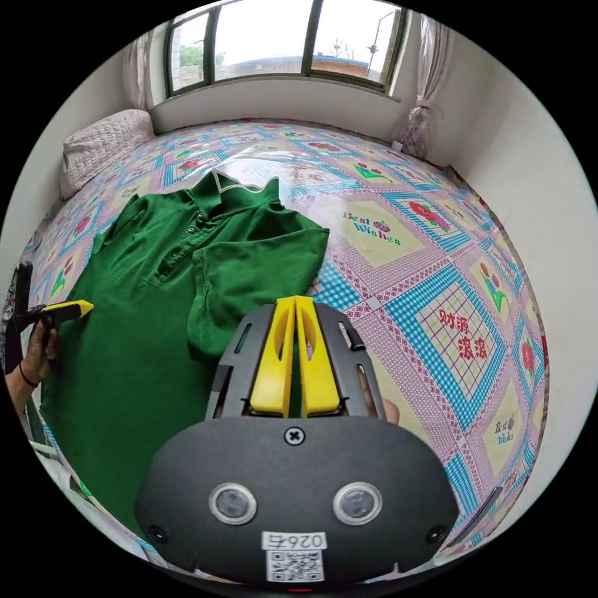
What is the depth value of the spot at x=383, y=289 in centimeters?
33.7
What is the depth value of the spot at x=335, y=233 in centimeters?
40.1
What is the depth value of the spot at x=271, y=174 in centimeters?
53.2
